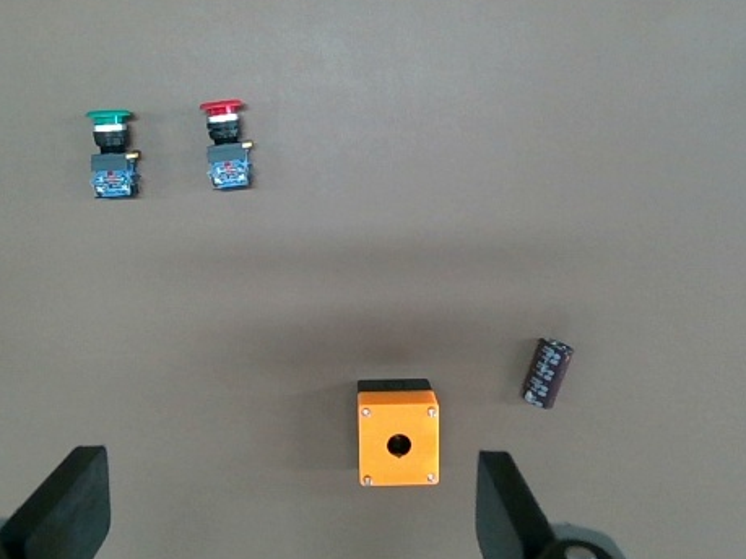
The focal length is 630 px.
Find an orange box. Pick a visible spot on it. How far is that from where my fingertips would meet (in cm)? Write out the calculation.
Where the fingertips would meet: at (299, 467), depth ≈ 16.4 cm
Orange box: at (399, 418), depth ≈ 56.2 cm
Forward = object depth − fingertip depth = 56.2 − 16.4 = 39.8 cm
Right of the fingertips ≈ 6.3 cm
Down from the fingertips ≈ 10.1 cm
Distance = √(forward² + right² + down²) = √(39.8² + 6.3² + 10.1²) = 41.5 cm
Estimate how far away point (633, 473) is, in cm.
63.6
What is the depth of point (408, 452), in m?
0.567
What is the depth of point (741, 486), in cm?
63.8
